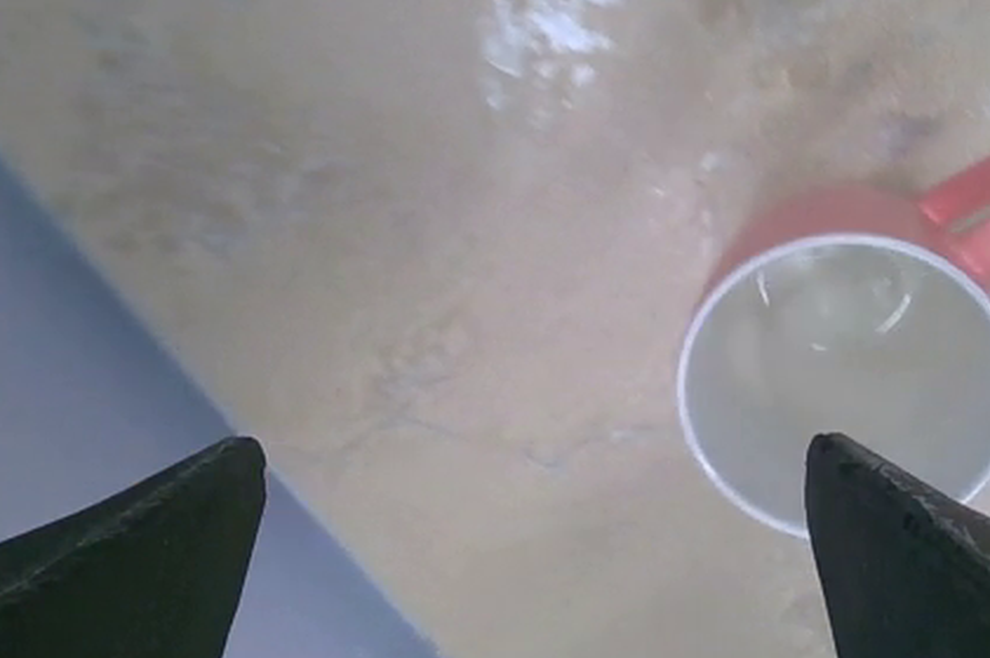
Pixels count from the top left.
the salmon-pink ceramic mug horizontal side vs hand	right
